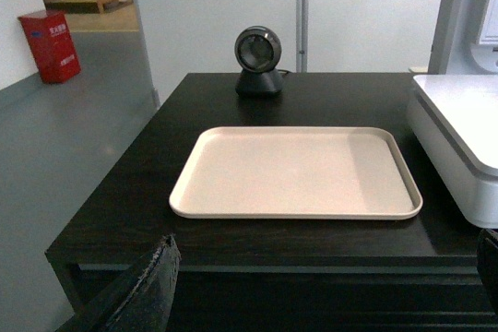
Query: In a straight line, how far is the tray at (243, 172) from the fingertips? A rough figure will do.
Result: About 17 inches
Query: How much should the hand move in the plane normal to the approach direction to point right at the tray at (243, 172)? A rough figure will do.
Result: 3 inches left, 8 inches down
